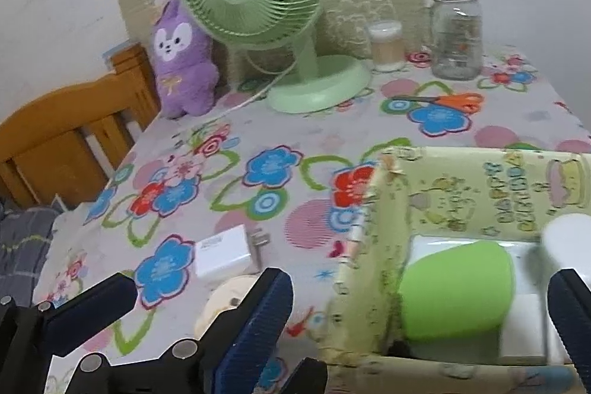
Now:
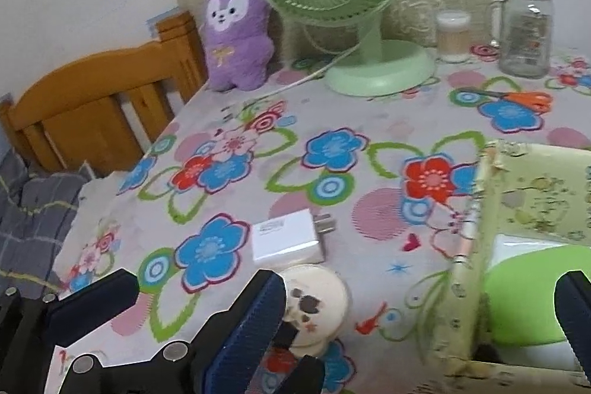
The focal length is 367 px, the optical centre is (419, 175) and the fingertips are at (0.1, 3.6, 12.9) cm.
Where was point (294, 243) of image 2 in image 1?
[230, 257]
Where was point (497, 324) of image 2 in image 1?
[410, 321]
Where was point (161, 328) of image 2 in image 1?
[124, 342]
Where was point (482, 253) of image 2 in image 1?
[380, 254]
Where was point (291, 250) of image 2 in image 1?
[228, 263]
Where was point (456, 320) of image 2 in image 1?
[337, 314]
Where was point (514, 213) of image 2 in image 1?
[424, 214]
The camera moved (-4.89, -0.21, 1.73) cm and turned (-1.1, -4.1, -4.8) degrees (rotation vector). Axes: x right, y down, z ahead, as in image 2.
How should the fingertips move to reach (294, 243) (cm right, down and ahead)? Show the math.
Match in image 1: (230, 257)
Lens distortion: too large to triangulate
Depth by eye ≈ 27.7 cm
Right of the camera ≈ -10.0 cm
Down from the camera ≈ 5.5 cm
Offset = (right, down, depth) - fingertips = (-10.0, 5.5, 27.7) - (0.1, 3.6, 12.9) = (-10.1, 1.9, 14.8) cm
Is that point where the fingertips would close? no
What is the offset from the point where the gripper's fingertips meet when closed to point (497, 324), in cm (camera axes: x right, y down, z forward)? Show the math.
Match in image 1: (410, 321)
Lens distortion: too large to triangulate
Depth by eye ≈ 21.6 cm
Right of the camera ≈ 5.0 cm
Down from the camera ≈ 9.5 cm
Offset = (right, down, depth) - fingertips = (5.0, 9.5, 21.6) - (0.1, 3.6, 12.9) = (4.9, 5.9, 8.7) cm
Is that point where the fingertips would close? no
